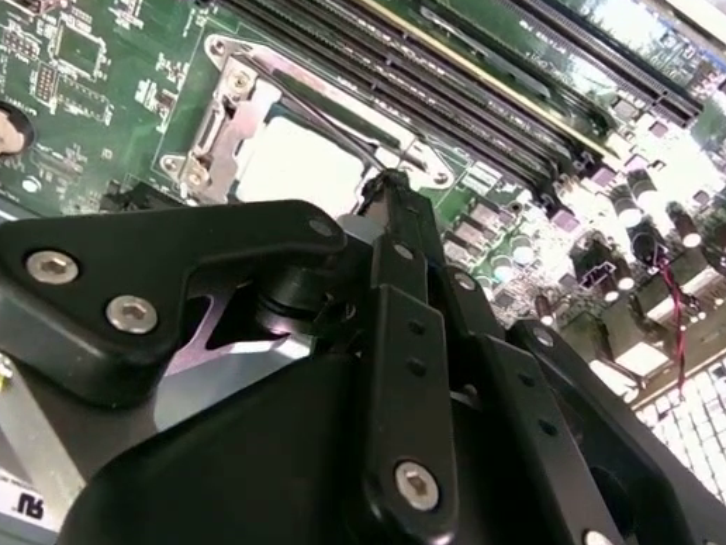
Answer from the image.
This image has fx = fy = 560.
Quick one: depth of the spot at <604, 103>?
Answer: approx. 18.9cm
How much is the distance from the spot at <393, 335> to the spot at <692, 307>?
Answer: approx. 18.3cm
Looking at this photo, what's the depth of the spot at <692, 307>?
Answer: approx. 22.2cm
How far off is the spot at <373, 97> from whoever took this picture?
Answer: approx. 19.7cm
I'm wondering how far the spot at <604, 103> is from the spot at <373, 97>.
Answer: approx. 8.0cm
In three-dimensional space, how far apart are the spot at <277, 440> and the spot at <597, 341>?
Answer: approx. 19.7cm
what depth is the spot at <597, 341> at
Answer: approx. 23.6cm
